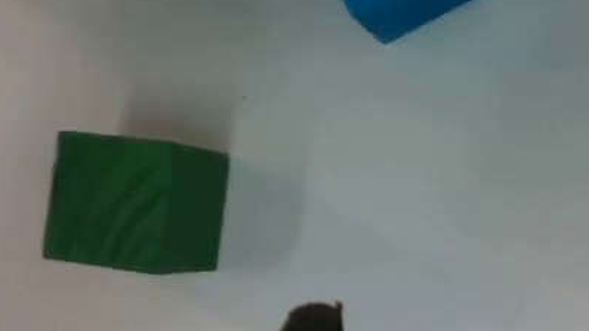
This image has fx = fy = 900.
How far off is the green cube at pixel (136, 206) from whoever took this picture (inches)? 13.2
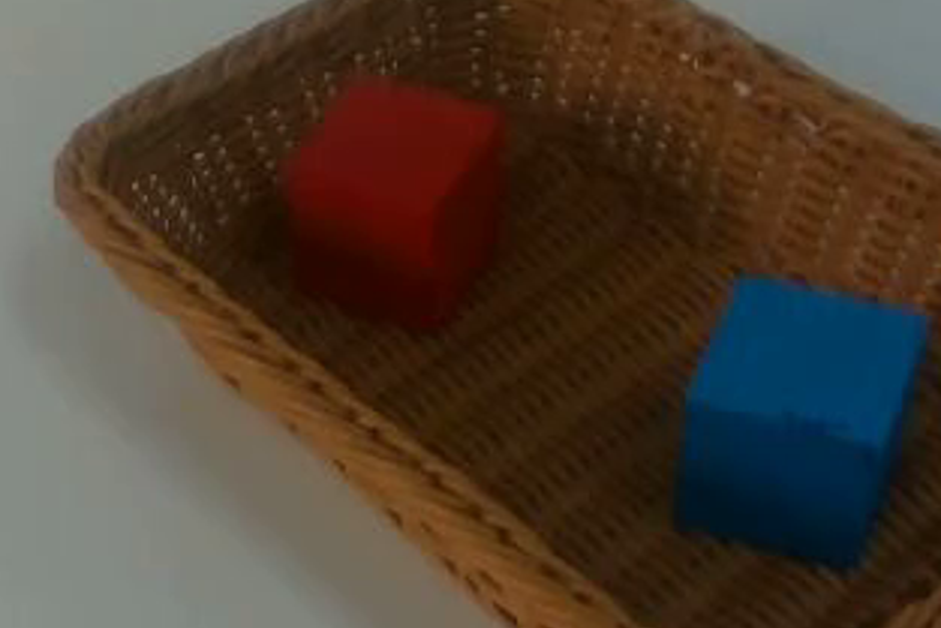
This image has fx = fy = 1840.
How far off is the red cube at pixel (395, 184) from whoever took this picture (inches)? 20.7
